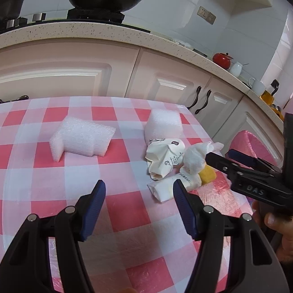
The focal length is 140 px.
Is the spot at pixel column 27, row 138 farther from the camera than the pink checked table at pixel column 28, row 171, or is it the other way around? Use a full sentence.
Depth comparison of the spot at pixel column 27, row 138 and the pink checked table at pixel column 28, row 171: the farther is the spot at pixel column 27, row 138.

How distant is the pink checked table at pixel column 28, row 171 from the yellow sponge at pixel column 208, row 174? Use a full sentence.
The pink checked table at pixel column 28, row 171 lies at a distance from the yellow sponge at pixel column 208, row 174 of about 320 mm.

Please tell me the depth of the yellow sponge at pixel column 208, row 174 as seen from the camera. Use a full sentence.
The z-distance from the camera to the yellow sponge at pixel column 208, row 174 is 246 mm.

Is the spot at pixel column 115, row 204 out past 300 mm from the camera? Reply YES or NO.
NO.

